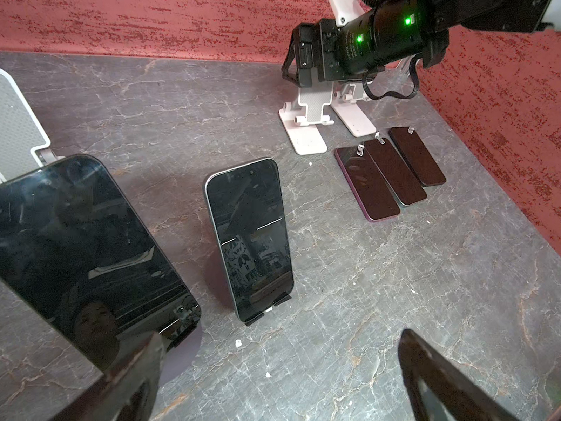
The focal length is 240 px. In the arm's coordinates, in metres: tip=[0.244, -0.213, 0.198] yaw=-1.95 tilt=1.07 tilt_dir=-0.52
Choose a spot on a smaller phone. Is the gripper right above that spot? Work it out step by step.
Smaller phone: pixel (404, 183)
Going straight down, the gripper lands at: (235, 362)
Error right in the picture ≈ 0.288 m
Error up in the picture ≈ 0.274 m
Picture right, in the arm's axes = (cos(yaw), sin(yaw)) = (cos(-1.95), sin(-1.95)) = (-0.370, -0.929)
Picture up, in the arm's axes = (-sin(yaw), cos(yaw)) = (0.929, -0.370)
Move = error right × picture right + error up × picture up = 0.288 × (-0.370, -0.929) + 0.274 × (0.929, -0.370) = (0.148, -0.369) m
New position = tip + move = (0.244, -0.213) + (0.148, -0.369) = (0.392, -0.582) m
Distance to move = √(0.148² + (-0.369)²) = 0.398 m
Lined up (within 0.02 m)? 0.398 ≥ 0.02, so no
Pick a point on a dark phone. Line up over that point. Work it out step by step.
Dark phone: pixel (366, 181)
Going straight down, the gripper lands at: (235, 362)
Error right in the picture ≈ 0.204 m
Error up in the picture ≈ 0.259 m
Picture right, in the arm's axes = (cos(yaw), sin(yaw)) = (cos(-1.95), sin(-1.95)) = (-0.370, -0.929)
Picture up, in the arm's axes = (-sin(yaw), cos(yaw)) = (0.929, -0.370)
Move = error right × picture right + error up × picture up = 0.204 × (-0.370, -0.929) + 0.259 × (0.929, -0.370) = (0.165, -0.285) m
New position = tip + move = (0.244, -0.213) + (0.165, -0.285) = (0.409, -0.498) m
Distance to move = √(0.165² + (-0.285)²) = 0.329 m
Already lined up (within 0.02 m)? 0.329 ≥ 0.02, so no
